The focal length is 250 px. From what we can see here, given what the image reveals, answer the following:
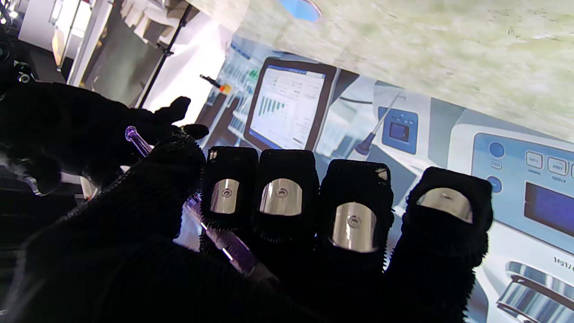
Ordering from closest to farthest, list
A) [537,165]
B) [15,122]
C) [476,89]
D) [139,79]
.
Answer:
[15,122]
[476,89]
[537,165]
[139,79]

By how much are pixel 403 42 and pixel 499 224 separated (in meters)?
0.385

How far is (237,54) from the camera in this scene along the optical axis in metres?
1.107

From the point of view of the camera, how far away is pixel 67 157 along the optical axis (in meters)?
0.217

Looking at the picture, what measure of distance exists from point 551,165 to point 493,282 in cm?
24.1

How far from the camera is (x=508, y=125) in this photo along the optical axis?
0.498 m

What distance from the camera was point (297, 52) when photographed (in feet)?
2.530

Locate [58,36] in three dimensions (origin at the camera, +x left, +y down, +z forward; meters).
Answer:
(3.064, -1.688, 3.266)

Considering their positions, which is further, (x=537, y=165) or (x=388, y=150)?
(x=388, y=150)

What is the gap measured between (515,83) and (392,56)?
18.0 cm

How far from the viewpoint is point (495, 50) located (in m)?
0.271

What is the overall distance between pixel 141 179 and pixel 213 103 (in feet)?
4.006

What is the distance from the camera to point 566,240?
0.405 m

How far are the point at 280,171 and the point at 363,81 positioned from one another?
28.52 inches

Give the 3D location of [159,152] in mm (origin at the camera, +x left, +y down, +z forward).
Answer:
(45, -3, 88)

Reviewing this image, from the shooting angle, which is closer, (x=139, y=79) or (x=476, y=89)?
(x=476, y=89)

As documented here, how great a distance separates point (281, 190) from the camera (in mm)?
82

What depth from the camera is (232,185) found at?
0.286ft

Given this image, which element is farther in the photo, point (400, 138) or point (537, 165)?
point (400, 138)

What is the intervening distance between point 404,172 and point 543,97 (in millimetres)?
303

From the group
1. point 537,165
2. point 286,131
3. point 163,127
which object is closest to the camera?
point 163,127

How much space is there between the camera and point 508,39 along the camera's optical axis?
243mm

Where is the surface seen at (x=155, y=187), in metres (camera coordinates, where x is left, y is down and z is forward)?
(0.039, 0.008, 0.075)
